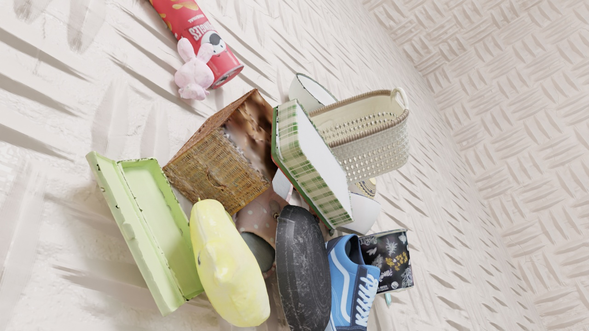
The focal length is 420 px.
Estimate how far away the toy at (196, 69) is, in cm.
70.4
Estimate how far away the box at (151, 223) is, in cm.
48.5
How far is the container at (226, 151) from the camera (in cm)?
63.8
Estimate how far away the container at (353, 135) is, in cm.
88.2
